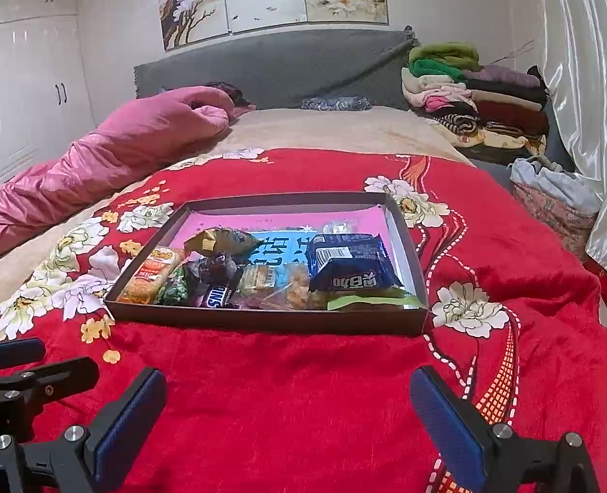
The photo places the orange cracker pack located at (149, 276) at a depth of 275mm.
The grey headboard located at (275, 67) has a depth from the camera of 1846mm.
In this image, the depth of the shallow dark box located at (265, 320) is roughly 224mm.
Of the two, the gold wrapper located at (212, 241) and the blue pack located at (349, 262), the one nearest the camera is the blue pack.
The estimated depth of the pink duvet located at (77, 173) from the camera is 615mm.
